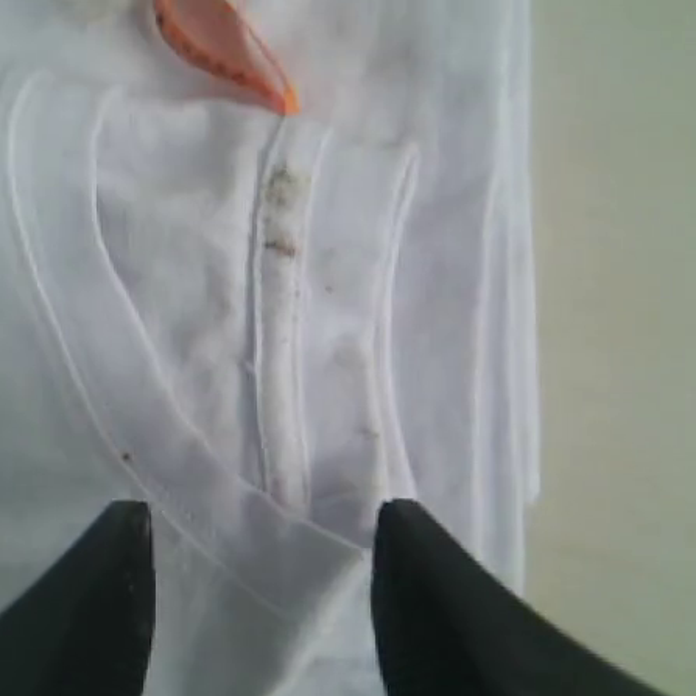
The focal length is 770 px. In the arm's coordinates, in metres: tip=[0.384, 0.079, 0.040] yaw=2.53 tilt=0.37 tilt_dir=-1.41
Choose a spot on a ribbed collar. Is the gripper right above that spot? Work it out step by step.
Ribbed collar: at (277, 312)
Spot straight below the gripper: (328, 467)
Gap right in the image: about -0.013 m
Gap up in the image: about 0.035 m
Image right, in the arm's axes = (cos(yaw), sin(yaw)) = (cos(2.53), sin(2.53)) = (-0.819, 0.574)
Image up, in the arm's axes = (-sin(yaw), cos(yaw)) = (-0.574, -0.819)
Move = gap right * image right + gap up * image up = -0.013 * (-0.819, 0.574) + 0.035 * (-0.574, -0.819) = (-0.009, -0.036) m
New position = tip + move = (0.384, 0.079) + (-0.009, -0.036) = (0.375, 0.043) m
Length of the move = sqrt((-0.009)^2 + (-0.036)^2) = 0.037 m
Lined up (within 0.02 m)? 0.037 >= 0.02, so no
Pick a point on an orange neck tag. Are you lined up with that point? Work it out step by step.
Orange neck tag: at (218, 47)
Spot straight below the gripper: (328, 467)
Gap right in the image: about -0.033 m
Gap up in the image: about 0.099 m
Image right, in the arm's axes = (cos(yaw), sin(yaw)) = (cos(2.53), sin(2.53)) = (-0.819, 0.574)
Image up, in the arm's axes = (-sin(yaw), cos(yaw)) = (-0.574, -0.819)
Move = gap right * image right + gap up * image up = -0.033 * (-0.819, 0.574) + 0.099 * (-0.574, -0.819) = (-0.030, -0.100) m
New position = tip + move = (0.384, 0.079) + (-0.030, -0.100) = (0.354, -0.021) m
Length of the move = sqrt((-0.030)^2 + (-0.100)^2) = 0.104 m
Lined up (within 0.02 m)? 0.104 >= 0.02, so no
